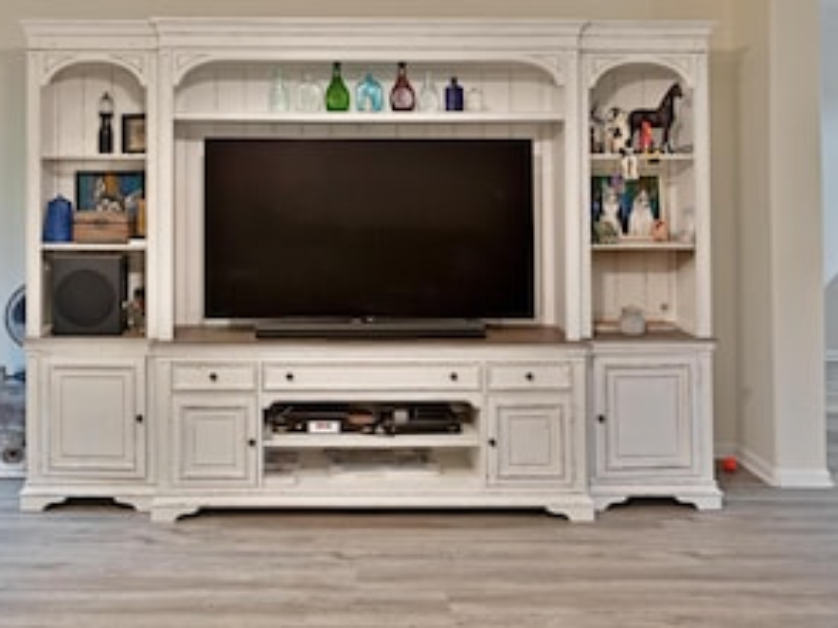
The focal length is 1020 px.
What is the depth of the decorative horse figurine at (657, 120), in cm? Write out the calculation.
Edges: (675, 81), (675, 151)
True size ~ 32.6 cm
Size in the image = 151 - 81 = 70 px
Distance = focal length * true size / size in the image = 1020 * 32.6 / 70 = 475.0 cm
